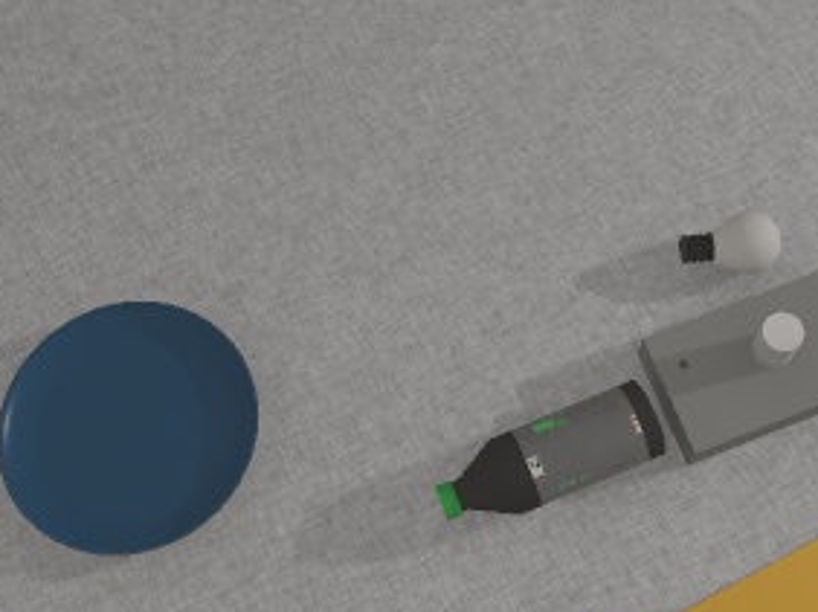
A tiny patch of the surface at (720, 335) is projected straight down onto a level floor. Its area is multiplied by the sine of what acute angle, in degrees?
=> 90
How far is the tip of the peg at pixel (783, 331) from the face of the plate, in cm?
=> 4
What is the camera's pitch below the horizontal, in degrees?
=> 68
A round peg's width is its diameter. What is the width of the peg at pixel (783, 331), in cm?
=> 3
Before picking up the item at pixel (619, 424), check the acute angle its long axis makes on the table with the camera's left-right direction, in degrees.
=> 21
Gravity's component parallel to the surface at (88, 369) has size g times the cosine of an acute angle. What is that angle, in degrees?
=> 89
